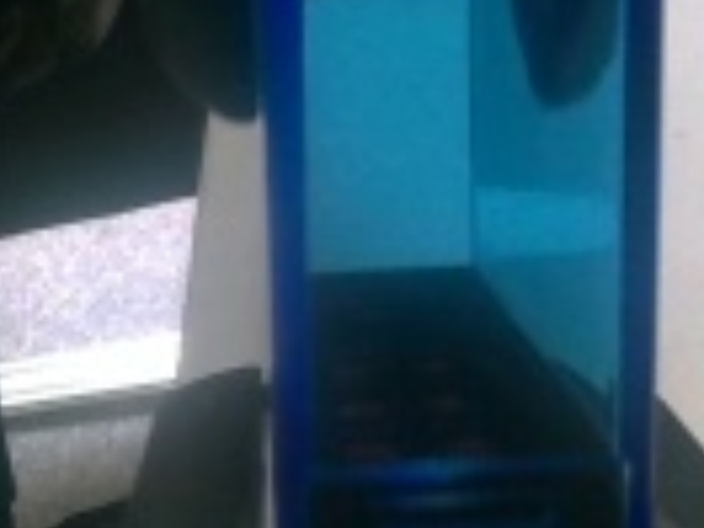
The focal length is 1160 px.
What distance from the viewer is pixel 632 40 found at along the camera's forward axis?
0.280 feet

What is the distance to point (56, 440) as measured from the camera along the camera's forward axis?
53.35 inches

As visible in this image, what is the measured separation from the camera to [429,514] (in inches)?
3.41

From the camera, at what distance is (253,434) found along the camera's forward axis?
3.73 inches

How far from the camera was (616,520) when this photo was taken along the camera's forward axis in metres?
0.074

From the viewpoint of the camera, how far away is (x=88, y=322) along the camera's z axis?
149.9 cm

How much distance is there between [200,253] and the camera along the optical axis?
34.6 centimetres
